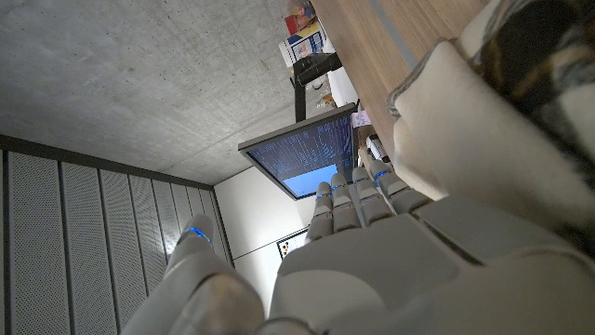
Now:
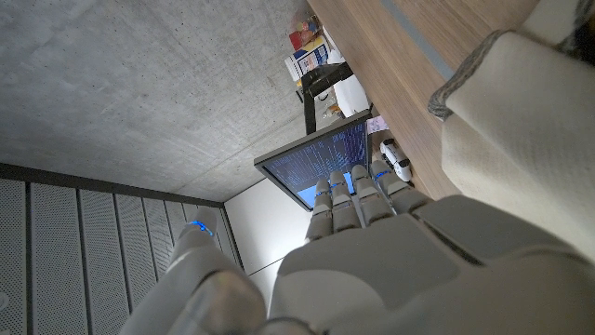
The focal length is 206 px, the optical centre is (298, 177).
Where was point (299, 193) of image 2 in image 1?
[285, 181]
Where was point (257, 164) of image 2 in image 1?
[241, 149]
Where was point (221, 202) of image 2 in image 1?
[211, 185]
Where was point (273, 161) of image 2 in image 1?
[258, 147]
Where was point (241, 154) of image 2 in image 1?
[232, 137]
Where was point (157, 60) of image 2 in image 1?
[144, 33]
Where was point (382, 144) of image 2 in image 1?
[368, 139]
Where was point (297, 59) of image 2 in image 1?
[291, 44]
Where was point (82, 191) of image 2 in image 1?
[64, 164]
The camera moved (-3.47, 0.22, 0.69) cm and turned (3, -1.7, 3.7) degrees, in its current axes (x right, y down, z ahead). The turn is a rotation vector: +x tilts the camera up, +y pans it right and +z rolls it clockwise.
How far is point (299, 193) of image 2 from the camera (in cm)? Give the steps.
In image 1: (285, 181)
Lens distortion: small
Without the rotation = (285, 181) rotated by (-3, 1.7, -3.7) degrees = (292, 192)
Disparity in x = 292 - 299 = -7 px, too small to triangulate
Depth by eye: about 90.7 cm
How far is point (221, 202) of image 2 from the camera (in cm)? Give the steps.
In image 1: (211, 185)
Lens distortion: small
Without the rotation = (211, 185) rotated by (-3, 1.7, -3.7) degrees = (219, 201)
Disparity in x = 219 - 221 = -2 px, too small to triangulate
Depth by eye: about 260.8 cm
